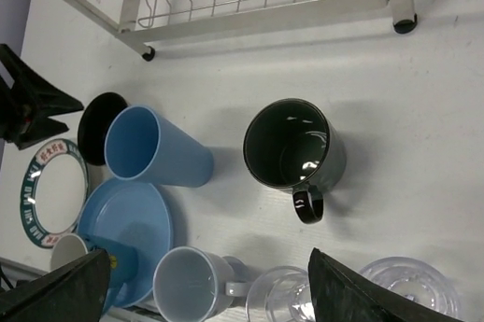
Compared with the jaws, the dark mug at x=294, y=153 is off to the right.
The dark mug at x=294, y=153 appears at a camera distance of 17.2 in.
